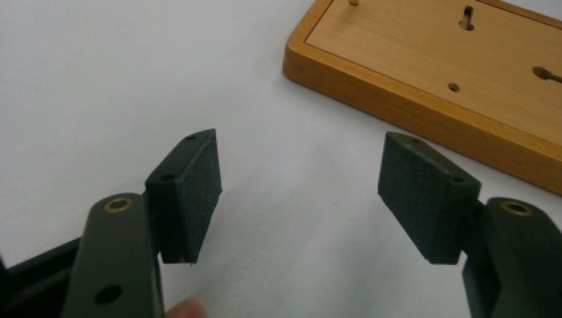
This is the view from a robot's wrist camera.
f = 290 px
- Guess how far point (134, 202) is from the lens. No need to be exact.
- 0.07 meters from the camera.
- How far away does the board at (456, 80) sit from the point where this was shot? No need to be exact.
- It's 0.15 meters away.
- Checking: how far is point (47, 184) from my camera right now? No need to be exact.
- The depth is 0.12 meters.
